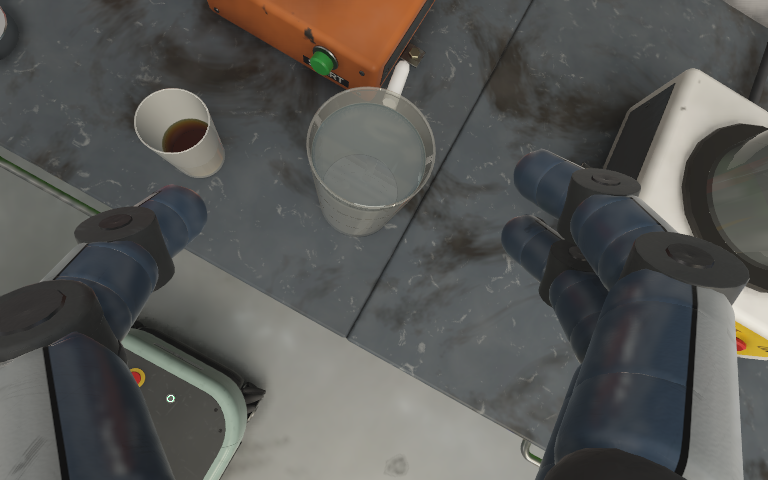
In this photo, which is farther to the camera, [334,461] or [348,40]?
[334,461]

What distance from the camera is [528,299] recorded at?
0.454 meters

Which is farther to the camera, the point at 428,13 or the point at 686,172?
the point at 428,13

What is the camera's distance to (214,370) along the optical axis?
1040 mm

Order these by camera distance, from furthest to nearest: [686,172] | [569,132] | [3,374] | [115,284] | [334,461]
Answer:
[334,461]
[569,132]
[686,172]
[115,284]
[3,374]

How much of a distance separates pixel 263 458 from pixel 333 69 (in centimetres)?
116.2

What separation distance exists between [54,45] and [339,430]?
1149 millimetres

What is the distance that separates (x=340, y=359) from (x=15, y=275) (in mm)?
1002

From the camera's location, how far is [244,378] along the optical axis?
1202 millimetres

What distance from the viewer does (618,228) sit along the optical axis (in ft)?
0.271

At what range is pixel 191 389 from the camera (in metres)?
0.942

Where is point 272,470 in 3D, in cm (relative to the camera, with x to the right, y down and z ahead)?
(-33.4, 69.0, 116.8)

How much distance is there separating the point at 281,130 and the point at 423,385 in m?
1.054

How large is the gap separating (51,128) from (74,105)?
0.109 feet

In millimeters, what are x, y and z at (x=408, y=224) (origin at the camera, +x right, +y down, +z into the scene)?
(29, -18, 454)

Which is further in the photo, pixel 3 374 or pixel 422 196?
pixel 422 196

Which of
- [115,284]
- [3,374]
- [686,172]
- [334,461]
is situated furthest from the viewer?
[334,461]

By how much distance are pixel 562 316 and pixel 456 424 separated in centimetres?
131.8

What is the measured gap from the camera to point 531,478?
1.273 meters

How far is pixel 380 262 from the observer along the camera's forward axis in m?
0.437

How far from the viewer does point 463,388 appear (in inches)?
16.72

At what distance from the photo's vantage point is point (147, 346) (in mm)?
952

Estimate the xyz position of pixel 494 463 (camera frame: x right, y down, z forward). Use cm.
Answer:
(35.8, 72.5, 126.5)
